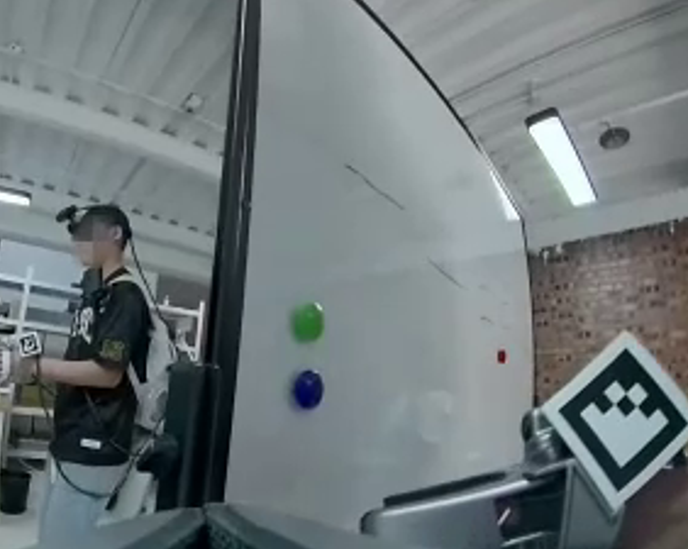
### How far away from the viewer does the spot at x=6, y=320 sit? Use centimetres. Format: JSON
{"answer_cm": 244}

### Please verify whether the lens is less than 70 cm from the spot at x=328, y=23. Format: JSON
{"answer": true}

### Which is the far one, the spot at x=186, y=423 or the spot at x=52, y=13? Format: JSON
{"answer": "spot at x=52, y=13"}

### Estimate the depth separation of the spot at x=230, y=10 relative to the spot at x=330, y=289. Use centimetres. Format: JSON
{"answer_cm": 143}

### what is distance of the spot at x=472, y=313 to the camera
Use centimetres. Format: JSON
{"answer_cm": 66}

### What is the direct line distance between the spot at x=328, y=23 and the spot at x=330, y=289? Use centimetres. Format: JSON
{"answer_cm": 36}

